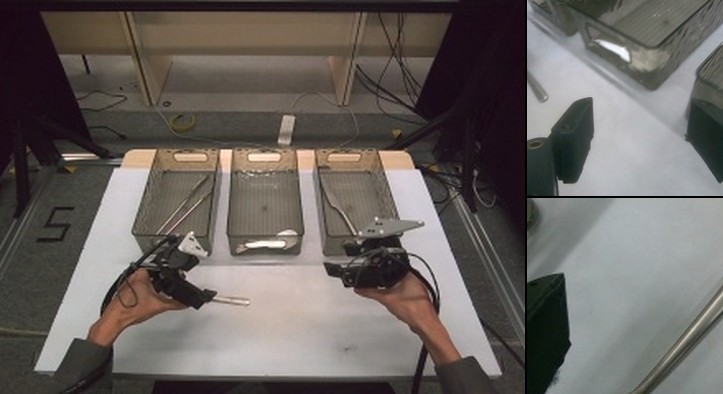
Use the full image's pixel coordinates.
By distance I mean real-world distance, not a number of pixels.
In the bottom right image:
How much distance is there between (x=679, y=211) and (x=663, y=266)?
3.0cm

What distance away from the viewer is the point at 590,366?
148 millimetres

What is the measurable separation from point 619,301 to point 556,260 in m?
0.04

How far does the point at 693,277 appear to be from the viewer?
5.86 inches

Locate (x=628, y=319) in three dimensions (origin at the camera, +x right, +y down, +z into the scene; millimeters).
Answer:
(2, 11, 150)

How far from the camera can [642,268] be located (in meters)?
0.15

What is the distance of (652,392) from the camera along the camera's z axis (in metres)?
0.14

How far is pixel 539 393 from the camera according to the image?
0.272 feet

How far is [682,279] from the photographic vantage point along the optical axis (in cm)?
15.0

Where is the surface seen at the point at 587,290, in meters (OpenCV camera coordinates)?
(-0.018, -0.003, 0.154)

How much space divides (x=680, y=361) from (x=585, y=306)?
0.05 meters

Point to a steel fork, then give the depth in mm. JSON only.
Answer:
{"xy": [712, 311], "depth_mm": 145}

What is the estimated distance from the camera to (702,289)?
14.8 cm

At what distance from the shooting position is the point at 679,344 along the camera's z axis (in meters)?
0.14

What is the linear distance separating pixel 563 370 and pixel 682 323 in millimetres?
59
